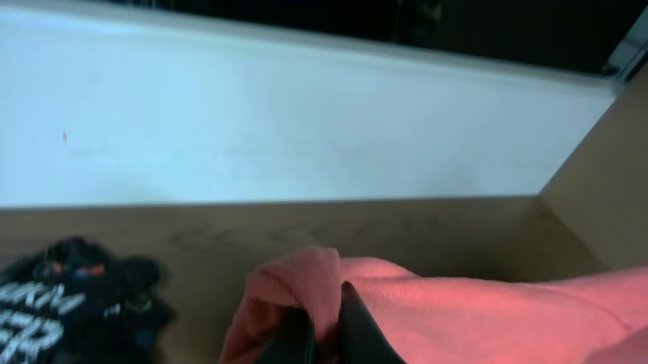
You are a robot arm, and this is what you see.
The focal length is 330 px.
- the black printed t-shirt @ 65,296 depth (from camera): 39 centimeters
